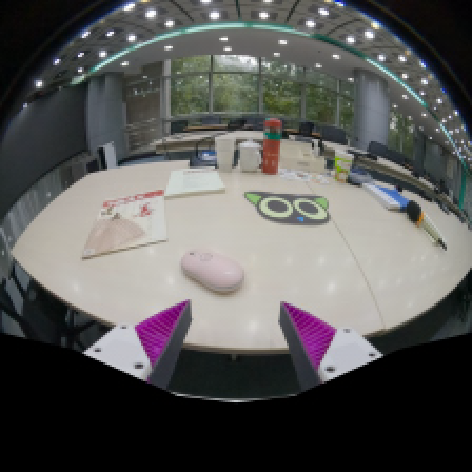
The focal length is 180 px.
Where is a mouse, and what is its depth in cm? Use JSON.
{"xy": [218, 272], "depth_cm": 25.2}
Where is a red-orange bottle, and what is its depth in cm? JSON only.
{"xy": [272, 127], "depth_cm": 58.0}
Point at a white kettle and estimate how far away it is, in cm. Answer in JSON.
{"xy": [249, 150], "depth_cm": 63.0}
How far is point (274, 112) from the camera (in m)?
4.299
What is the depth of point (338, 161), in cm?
62.1
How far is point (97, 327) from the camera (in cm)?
87.1
